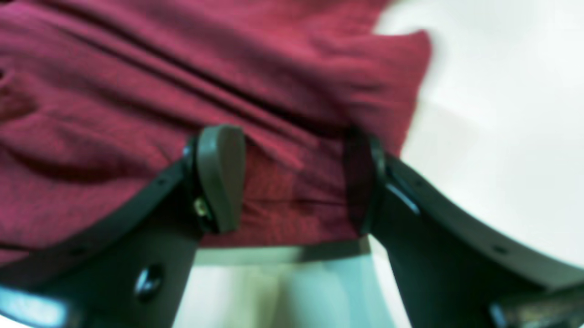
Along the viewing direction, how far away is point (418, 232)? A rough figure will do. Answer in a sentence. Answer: From the lens, point (418, 232) is about 0.07 metres away.
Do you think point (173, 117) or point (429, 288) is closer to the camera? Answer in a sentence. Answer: The nearer to the camera, of point (173, 117) and point (429, 288), is point (429, 288).
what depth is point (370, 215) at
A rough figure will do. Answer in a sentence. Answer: From where the picture was taken, point (370, 215) is about 0.09 metres away.
